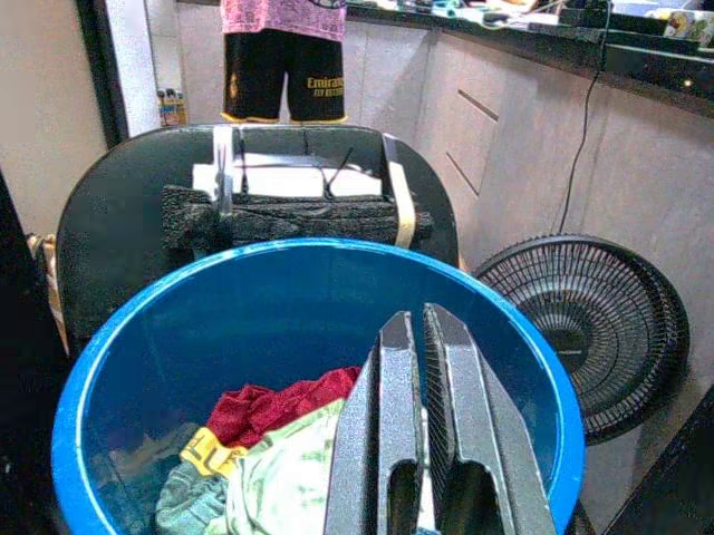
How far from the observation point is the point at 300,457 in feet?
1.16

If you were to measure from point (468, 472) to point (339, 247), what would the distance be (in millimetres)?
351

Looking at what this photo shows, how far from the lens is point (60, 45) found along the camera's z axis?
792 mm

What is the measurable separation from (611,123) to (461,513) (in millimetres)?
888

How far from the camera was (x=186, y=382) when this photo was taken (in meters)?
0.38

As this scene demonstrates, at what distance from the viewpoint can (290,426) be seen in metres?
0.39

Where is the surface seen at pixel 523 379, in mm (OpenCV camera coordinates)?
(116, 80, 326)

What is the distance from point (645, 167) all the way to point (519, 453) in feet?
2.61

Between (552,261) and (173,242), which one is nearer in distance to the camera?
(173,242)

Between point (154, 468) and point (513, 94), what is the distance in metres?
1.16

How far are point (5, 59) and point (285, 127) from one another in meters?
0.52

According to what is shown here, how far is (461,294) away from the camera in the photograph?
1.266ft

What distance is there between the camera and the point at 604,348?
0.65m

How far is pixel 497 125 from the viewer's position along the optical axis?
125.4 cm

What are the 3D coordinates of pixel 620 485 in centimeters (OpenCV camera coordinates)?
(42.3, 35.7, 74.2)

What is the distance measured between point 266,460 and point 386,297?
175mm

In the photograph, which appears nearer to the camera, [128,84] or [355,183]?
[355,183]

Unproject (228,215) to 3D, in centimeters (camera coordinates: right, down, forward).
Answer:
(-11.8, -4.6, 39.8)

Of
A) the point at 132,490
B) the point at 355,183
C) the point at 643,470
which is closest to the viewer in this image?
the point at 132,490

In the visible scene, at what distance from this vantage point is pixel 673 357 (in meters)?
0.63

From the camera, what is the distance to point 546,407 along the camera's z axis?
11.47 inches

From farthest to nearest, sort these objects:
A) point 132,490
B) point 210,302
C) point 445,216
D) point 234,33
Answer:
point 234,33
point 445,216
point 210,302
point 132,490

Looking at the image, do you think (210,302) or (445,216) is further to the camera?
(445,216)
